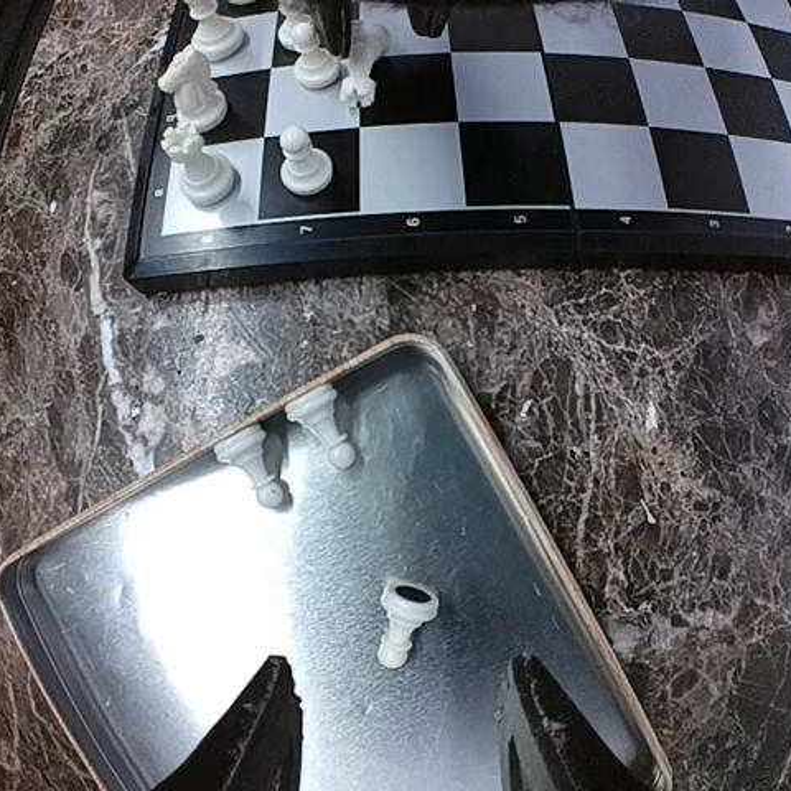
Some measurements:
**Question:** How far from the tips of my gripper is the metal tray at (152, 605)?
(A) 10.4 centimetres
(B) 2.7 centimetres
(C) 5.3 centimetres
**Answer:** (A)

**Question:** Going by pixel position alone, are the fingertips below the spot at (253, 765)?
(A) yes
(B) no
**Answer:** (B)

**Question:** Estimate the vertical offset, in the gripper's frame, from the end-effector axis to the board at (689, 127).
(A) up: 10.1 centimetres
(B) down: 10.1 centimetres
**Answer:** (A)

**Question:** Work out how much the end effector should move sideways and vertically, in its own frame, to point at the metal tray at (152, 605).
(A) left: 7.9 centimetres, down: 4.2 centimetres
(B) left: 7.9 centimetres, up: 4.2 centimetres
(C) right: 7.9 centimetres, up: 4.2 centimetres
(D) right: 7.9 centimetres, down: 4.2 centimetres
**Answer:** (A)

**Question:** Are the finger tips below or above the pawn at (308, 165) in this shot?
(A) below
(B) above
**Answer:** (A)

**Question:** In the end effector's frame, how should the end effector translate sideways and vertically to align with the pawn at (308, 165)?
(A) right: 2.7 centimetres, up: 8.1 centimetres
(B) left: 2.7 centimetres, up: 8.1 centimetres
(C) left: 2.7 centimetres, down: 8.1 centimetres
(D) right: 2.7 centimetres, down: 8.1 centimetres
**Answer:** (B)

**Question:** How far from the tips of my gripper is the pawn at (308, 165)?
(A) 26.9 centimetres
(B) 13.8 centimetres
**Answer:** (B)

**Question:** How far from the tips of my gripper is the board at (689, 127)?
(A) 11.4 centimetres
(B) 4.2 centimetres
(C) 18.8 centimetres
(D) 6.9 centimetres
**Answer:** (C)

